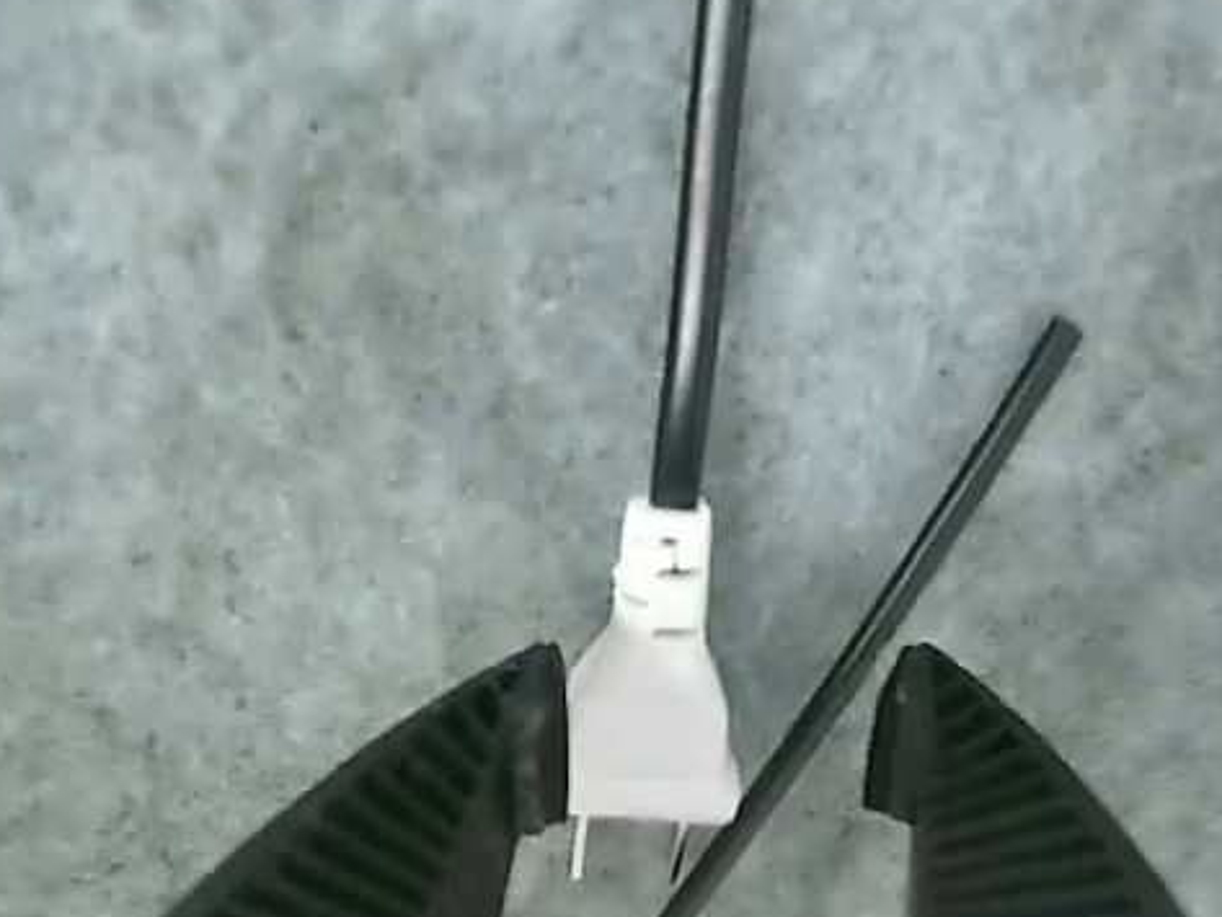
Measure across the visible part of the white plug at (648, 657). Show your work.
Actual size ~ 3.9 cm
Edges: (642, 499), (655, 819)
Size in the image = sqrt((655 - 642)**2 + (819 - 499)**2) = 320 px
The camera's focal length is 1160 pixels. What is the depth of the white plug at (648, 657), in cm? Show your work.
Distance from the camera = focal length * actual size / size in the image = 1160 * 3.9 / 320 = 14.1 cm
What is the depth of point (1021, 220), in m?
0.133
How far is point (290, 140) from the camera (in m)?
0.120
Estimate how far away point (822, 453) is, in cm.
14.1
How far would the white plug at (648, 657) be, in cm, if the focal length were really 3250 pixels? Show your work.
Distance from the camera = focal length * actual size / size in the image = 3250 * 3.9 / 320 = 39.6 cm
